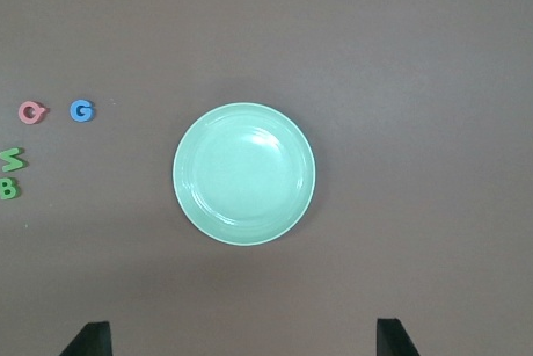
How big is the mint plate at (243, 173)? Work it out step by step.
True span ≈ 20.0 cm
Edges: (244, 102), (244, 246)
Span in pixels = 246 - 102 = 144 px
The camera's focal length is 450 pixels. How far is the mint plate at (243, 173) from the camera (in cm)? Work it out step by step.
Depth = focal length · true span / span in pixels = 450 · 20.0 / 144 = 62.5 cm
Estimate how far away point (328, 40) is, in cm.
63.4
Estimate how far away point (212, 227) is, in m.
0.63
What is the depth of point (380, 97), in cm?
63.5
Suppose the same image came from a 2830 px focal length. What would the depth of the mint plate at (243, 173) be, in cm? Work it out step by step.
Depth = focal length · true span / span in pixels = 2830 · 20.0 / 144 = 393.1 cm
